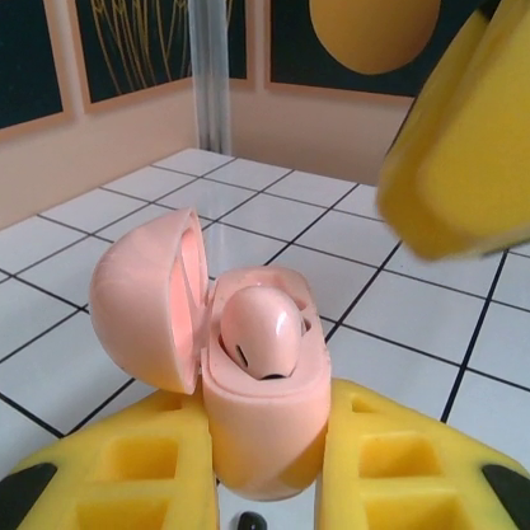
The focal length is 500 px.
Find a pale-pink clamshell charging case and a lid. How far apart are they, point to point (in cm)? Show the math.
Pale-pink clamshell charging case: pixel (158, 308), depth ≈ 7.5 cm
Lid: pixel (149, 281), depth ≈ 7.7 cm
Difference across the image ≈ 0.4 cm
Depth difference = 7.7 − 7.5 = 0.2 cm
Distance = √(difference across the image² + depth difference²) = √(0.4² + 0.2²) = 0.4 cm
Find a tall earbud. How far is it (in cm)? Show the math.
Position in the image: (262, 320)
Opposite edges: (261, 286), (261, 379)
Apparent size = 379 − 286 = 93 px
Actual size ≈ 1.4 cm
Distance from the camera = focal length × actual size / apparent size = 500 × 1.4 / 93 = 7.5 cm
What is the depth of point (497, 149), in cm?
7.4
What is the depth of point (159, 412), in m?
0.078
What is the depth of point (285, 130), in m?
0.793
